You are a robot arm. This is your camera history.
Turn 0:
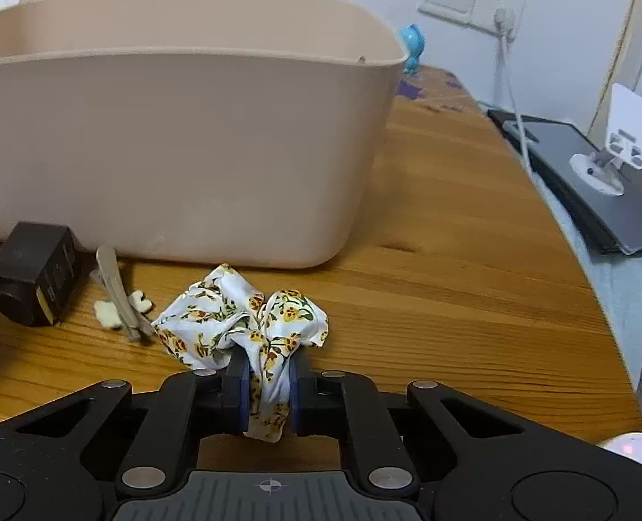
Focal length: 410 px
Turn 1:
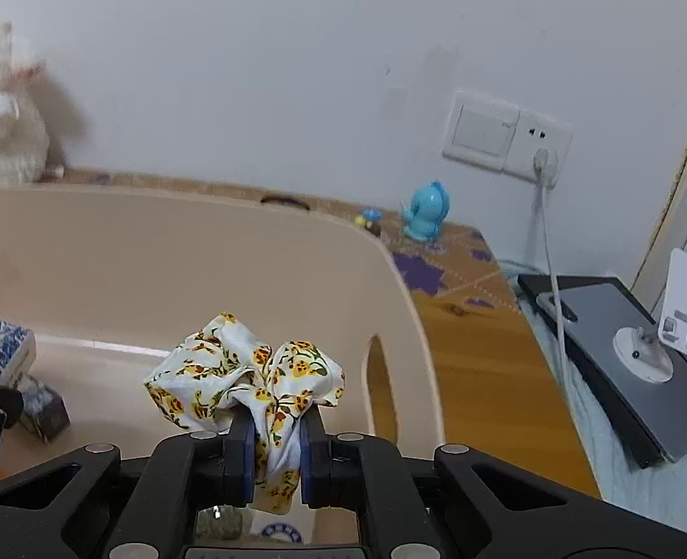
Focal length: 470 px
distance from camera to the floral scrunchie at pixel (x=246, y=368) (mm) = 133
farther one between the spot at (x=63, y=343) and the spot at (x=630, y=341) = spot at (x=630, y=341)
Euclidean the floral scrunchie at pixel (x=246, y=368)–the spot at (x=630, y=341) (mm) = 555
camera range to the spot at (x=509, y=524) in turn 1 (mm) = 63
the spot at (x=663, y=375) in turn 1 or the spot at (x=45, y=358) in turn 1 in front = spot at (x=45, y=358) in turn 1
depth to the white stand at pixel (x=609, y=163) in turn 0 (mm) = 522
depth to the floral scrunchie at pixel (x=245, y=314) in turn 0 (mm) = 138
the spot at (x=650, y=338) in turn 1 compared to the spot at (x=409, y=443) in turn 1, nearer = spot at (x=409, y=443) in turn 1
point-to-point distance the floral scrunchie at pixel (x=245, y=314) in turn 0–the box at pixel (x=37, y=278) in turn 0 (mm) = 95
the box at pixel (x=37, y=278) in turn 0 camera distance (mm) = 149
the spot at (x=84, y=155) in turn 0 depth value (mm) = 146
